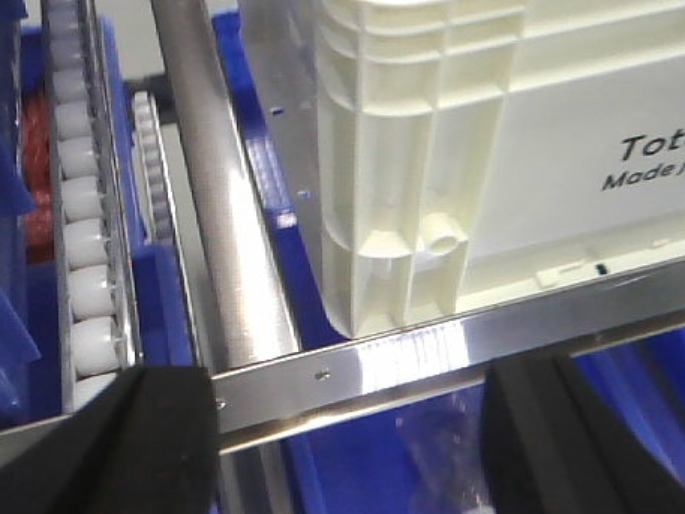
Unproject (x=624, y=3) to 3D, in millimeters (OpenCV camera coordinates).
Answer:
(96, -87, 250)

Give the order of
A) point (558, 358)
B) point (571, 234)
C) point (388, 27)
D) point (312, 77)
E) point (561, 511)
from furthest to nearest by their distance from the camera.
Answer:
point (571, 234) → point (312, 77) → point (388, 27) → point (558, 358) → point (561, 511)

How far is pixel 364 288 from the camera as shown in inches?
13.95

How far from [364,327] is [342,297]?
0.02 meters

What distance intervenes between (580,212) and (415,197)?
0.335ft

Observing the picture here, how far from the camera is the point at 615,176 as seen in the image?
343 mm

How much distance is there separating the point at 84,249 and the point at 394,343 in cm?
19.7

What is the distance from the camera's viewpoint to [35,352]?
1.220 ft

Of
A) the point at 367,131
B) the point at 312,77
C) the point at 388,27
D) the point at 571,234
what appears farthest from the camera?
the point at 571,234

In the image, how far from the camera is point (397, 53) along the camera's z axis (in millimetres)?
240

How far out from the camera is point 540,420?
0.312ft

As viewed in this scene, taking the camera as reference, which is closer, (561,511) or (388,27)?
(561,511)

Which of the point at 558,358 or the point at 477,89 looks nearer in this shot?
the point at 558,358

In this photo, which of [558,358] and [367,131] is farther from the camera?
[367,131]

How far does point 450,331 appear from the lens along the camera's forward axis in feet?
1.29

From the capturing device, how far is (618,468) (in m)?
0.09

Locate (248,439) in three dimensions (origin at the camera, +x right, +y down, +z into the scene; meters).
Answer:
(-0.049, 0.095, 0.391)

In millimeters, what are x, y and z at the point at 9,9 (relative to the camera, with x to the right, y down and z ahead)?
(-235, -175, 521)

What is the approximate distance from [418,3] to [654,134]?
0.15 metres

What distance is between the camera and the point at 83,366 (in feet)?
1.34

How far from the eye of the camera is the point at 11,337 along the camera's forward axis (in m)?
0.35

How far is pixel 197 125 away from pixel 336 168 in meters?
0.18

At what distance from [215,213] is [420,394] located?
0.15m
